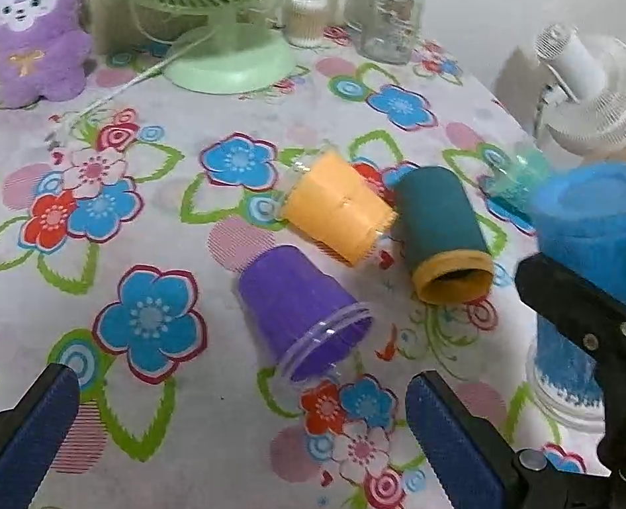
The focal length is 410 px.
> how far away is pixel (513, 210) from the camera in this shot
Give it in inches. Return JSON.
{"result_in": 16}
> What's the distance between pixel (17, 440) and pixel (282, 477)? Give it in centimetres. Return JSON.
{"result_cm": 20}
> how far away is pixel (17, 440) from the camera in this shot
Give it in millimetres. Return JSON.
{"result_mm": 64}
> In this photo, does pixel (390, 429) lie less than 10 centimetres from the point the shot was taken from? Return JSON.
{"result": false}
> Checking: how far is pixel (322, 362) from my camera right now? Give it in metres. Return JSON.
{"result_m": 0.27}
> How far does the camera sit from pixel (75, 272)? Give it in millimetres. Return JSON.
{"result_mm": 292}
